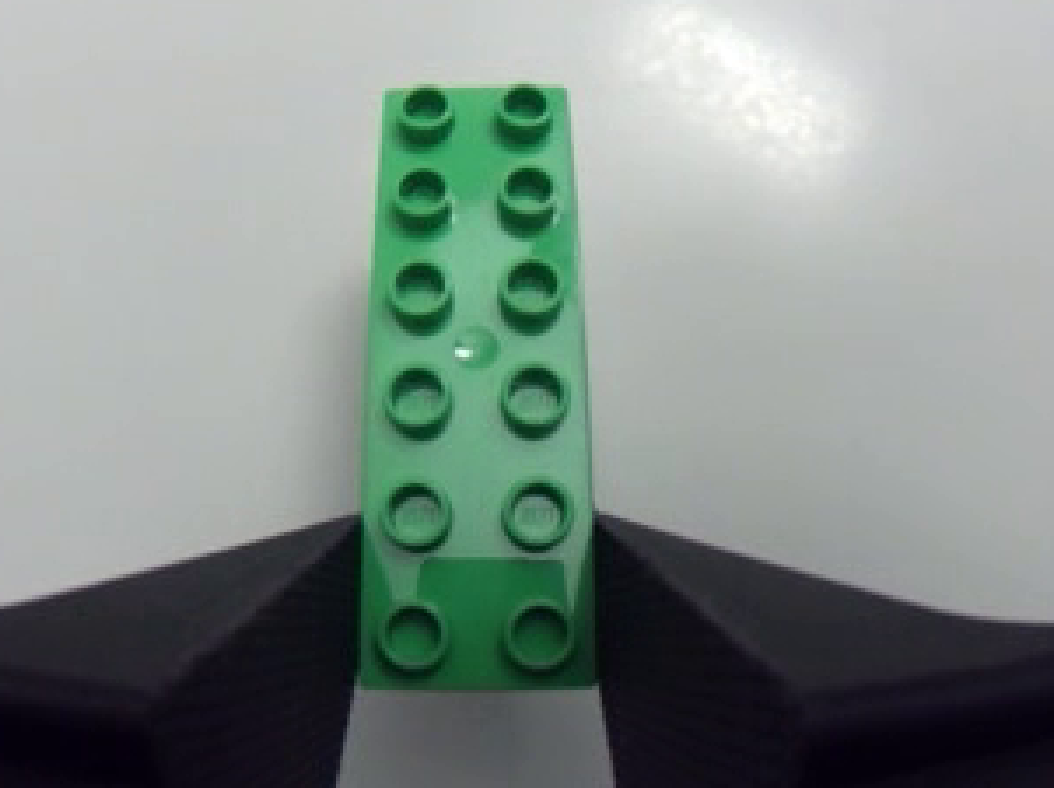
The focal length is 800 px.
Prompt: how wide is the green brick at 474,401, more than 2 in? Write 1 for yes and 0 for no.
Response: 0

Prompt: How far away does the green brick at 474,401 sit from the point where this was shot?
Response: about 4.2 in

